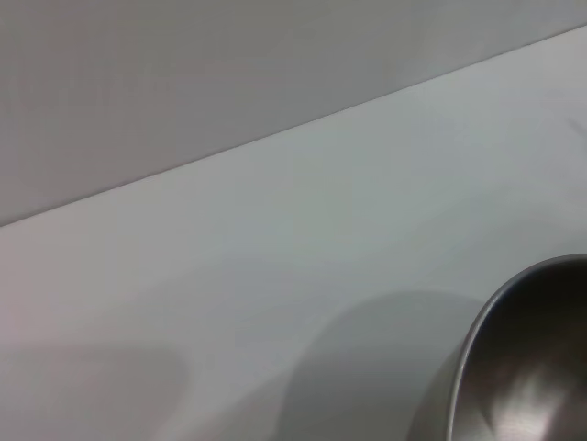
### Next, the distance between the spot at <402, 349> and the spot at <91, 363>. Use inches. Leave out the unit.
8.0

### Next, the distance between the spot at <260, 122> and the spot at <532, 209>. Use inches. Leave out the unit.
9.8

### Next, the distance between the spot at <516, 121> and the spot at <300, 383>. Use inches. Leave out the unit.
14.2

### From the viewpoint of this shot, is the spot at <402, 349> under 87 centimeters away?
yes

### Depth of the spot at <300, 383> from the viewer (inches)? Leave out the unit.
14.1

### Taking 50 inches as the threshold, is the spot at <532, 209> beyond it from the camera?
no

